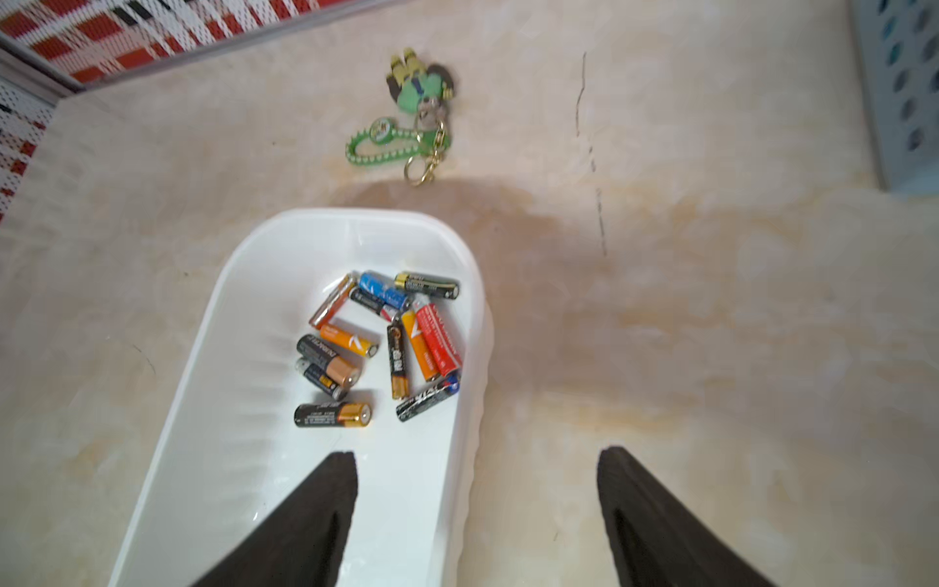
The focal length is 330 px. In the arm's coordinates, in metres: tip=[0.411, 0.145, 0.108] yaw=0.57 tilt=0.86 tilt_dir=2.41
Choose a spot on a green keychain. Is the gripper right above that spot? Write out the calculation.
Green keychain: pixel (418, 86)
Where the gripper would land: (525, 451)
Error right in the image ≈ -0.068 m
Error up in the image ≈ 0.243 m
Image right, in the arm's axes = (cos(yaw), sin(yaw)) = (cos(0.57), sin(0.57)) = (0.842, 0.540)
Image up, in the arm's axes = (-sin(yaw), cos(yaw)) = (-0.540, 0.842)
Move = error right × image right + error up × image up = -0.068 × (0.842, 0.540) + 0.243 × (-0.540, 0.842) = (-0.188, 0.168) m
Target = tip + move = (0.411, 0.145) + (-0.188, 0.168) = (0.223, 0.313) m
Distance to move = √((-0.188)² + 0.168²) = 0.252 m
Lined up (within 0.02 m)? 0.252 ≥ 0.02, so no
